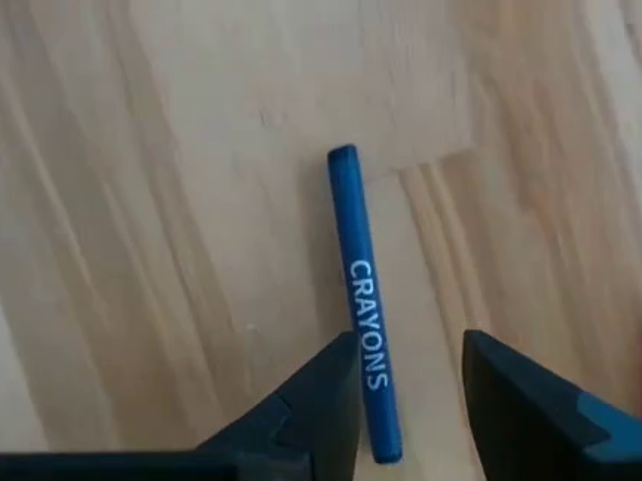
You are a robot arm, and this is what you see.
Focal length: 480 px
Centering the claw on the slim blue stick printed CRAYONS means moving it 0.012 m left and 0.007 m up.
